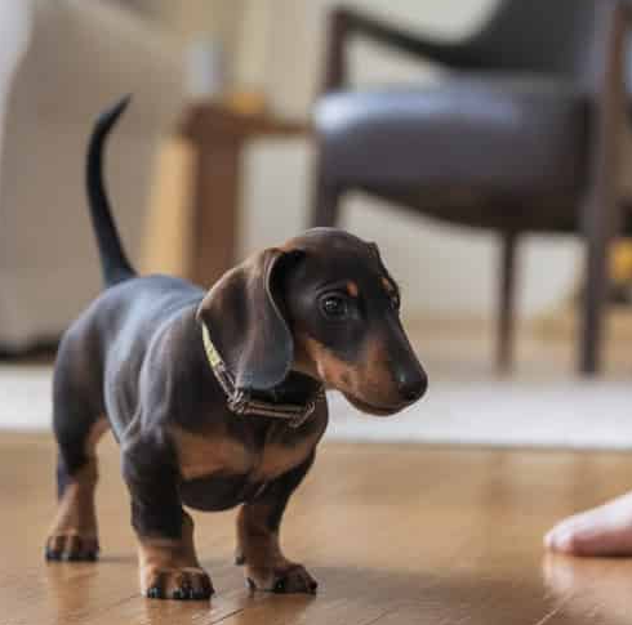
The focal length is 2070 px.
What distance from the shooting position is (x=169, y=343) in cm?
109

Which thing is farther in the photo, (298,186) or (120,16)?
(298,186)

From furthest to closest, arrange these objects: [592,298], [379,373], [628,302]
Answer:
[628,302] → [592,298] → [379,373]

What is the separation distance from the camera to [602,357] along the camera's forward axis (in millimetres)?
4039

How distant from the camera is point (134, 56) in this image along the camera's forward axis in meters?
3.65

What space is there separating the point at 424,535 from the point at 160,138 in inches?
103

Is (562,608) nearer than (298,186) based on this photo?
Yes

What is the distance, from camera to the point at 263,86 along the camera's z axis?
6.13 metres

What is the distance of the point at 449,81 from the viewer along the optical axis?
365 centimetres

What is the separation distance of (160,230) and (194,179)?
2.32 ft

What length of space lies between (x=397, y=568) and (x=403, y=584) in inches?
2.5

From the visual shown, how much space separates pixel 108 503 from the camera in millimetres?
1560

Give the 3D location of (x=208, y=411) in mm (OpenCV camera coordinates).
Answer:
(-56, 51, 1070)

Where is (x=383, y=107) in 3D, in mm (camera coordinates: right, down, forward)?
(114, -345, 3476)

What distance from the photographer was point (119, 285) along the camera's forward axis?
1236 mm

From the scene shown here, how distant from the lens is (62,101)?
3.38 m

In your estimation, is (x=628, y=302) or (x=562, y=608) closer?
(x=562, y=608)

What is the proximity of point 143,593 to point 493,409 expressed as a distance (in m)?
1.55

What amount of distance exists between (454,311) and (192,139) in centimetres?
161

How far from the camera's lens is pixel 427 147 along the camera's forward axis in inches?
136

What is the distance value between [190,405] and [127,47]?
2.60 metres

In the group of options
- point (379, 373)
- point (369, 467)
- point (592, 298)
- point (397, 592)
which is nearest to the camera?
point (379, 373)

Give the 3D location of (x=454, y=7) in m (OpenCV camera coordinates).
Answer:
(0.41, -0.91, 6.10)
